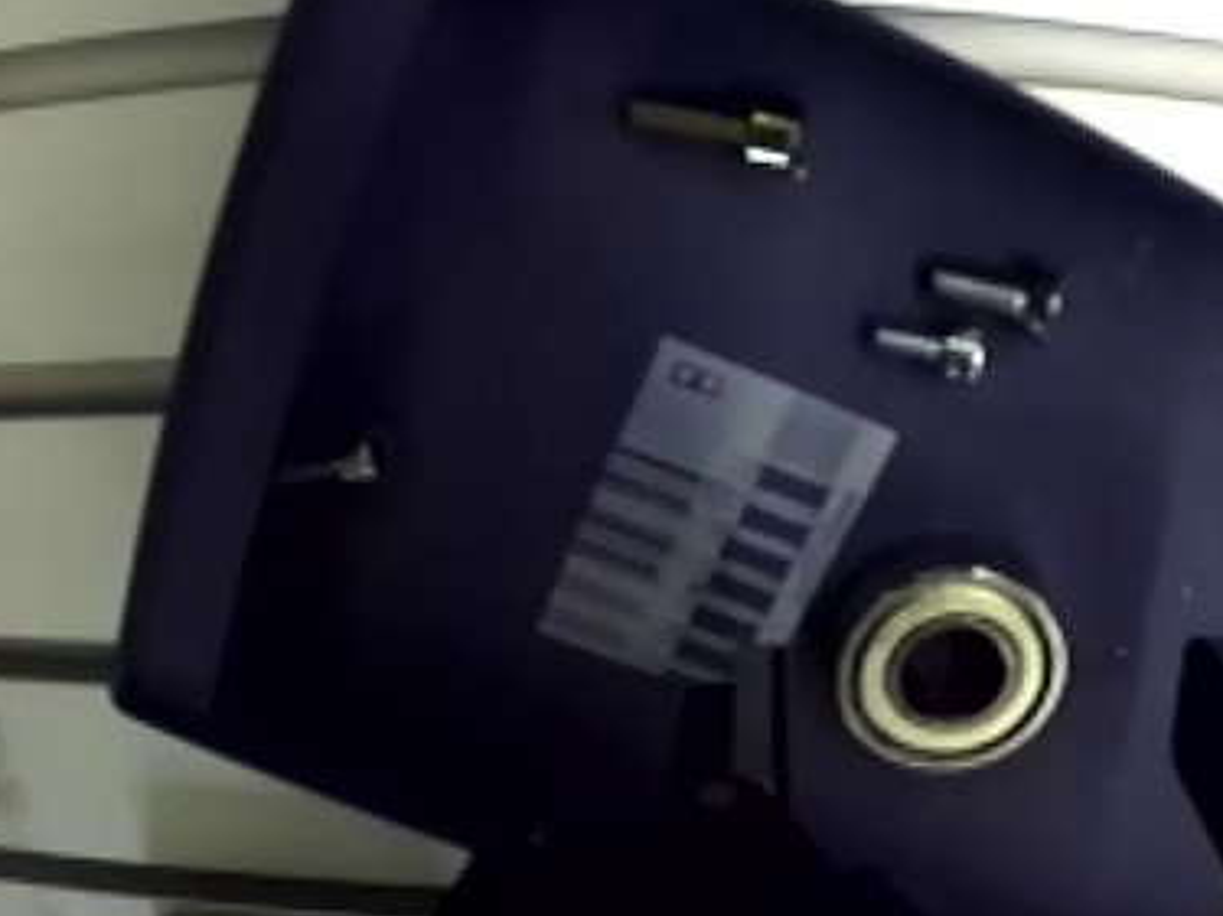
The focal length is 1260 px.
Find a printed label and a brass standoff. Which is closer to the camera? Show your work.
Printed label: at (712, 523), depth ~ 18.1 cm
Brass standoff: at (712, 132), depth ~ 15.0 cm
Depths: 15.0 < 18.1
Closer to the camera: brass standoff
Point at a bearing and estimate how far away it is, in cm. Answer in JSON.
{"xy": [953, 676], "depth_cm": 18.5}
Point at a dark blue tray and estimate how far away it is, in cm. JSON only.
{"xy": [474, 330], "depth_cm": 16.7}
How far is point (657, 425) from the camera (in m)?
0.174
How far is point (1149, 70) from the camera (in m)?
0.165
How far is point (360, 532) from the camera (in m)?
0.179
